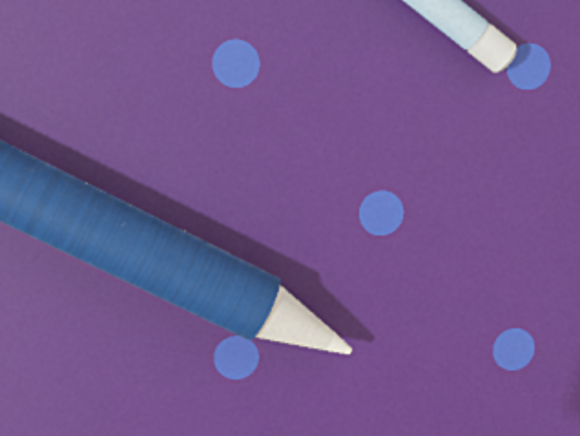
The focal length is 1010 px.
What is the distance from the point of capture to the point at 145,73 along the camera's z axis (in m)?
0.248

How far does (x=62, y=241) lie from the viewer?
236 mm

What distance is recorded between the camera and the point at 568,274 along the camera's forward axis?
271 mm

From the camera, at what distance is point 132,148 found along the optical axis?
251mm

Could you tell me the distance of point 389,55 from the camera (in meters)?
0.256

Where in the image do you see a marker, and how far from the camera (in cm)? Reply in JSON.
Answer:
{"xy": [64, 212], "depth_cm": 23.4}

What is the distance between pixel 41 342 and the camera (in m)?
0.255

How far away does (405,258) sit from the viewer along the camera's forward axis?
26.4 centimetres
